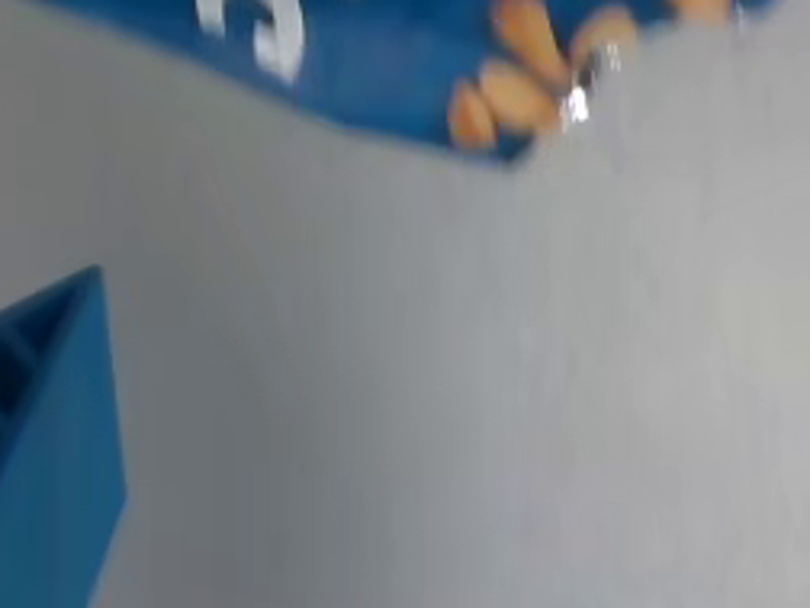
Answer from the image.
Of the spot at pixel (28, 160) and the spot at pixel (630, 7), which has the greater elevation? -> The spot at pixel (630, 7).
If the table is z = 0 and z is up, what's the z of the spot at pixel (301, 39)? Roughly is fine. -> 2 centimetres.
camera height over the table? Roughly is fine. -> 32 centimetres.
